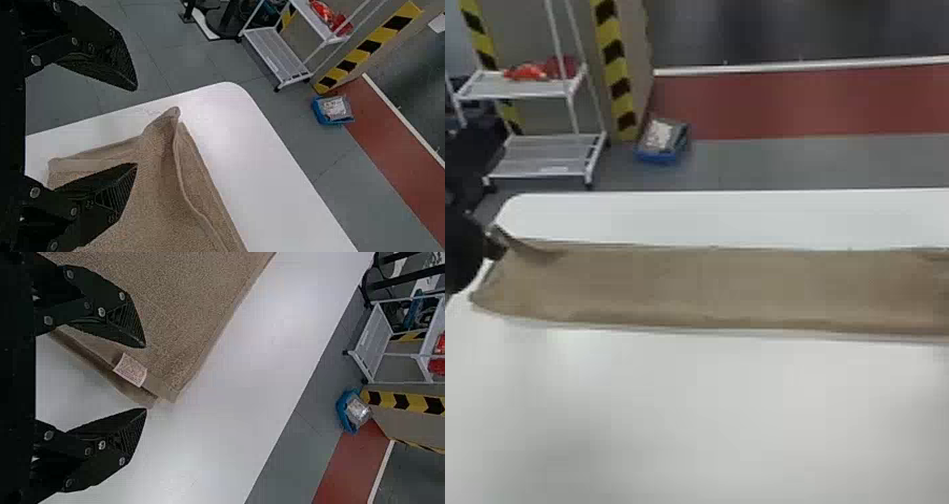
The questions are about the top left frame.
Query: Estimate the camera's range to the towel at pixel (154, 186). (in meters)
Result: ~0.256 m
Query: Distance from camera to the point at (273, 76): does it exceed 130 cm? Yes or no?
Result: yes
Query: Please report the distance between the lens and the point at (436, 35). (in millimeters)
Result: ~4463 mm
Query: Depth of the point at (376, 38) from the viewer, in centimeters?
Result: ~150.6 cm
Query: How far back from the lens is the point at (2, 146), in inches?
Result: ~3.4 in
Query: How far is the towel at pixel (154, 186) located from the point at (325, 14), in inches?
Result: ~63.8 in
